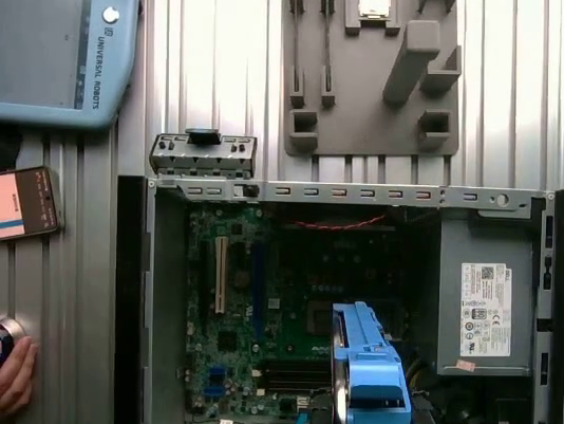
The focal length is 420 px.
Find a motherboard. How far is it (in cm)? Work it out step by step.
Location: (268, 273)
Edge pixels: (187, 311), (405, 313)
Apparent size = √((405 − 187)² + (313 − 311)²) = 218 px
Real size ≈ 24.7 cm
Distance from the camera = focal length × real size / apparent size = 420 × 24.7 / 218 = 47.6 cm
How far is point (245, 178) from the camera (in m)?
0.370
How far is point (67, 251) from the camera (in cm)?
49.1
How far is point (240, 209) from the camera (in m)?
0.479
